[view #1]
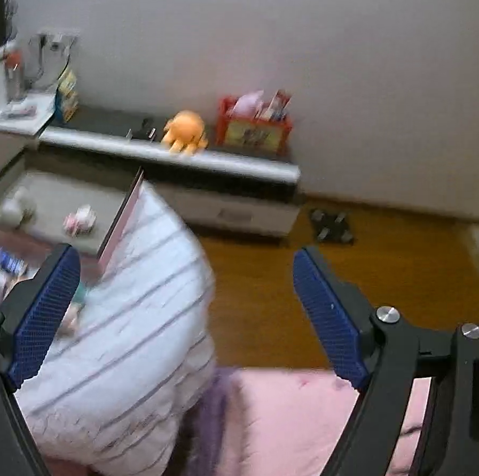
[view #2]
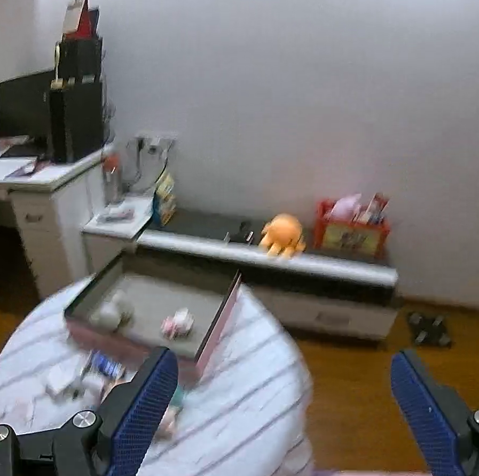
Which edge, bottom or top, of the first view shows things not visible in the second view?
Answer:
Bottom
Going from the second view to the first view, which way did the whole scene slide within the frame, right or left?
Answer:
Left
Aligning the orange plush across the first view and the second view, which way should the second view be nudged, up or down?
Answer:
Up
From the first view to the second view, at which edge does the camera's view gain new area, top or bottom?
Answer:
Top
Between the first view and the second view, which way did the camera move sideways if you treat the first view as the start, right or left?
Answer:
Left
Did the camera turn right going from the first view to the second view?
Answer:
No
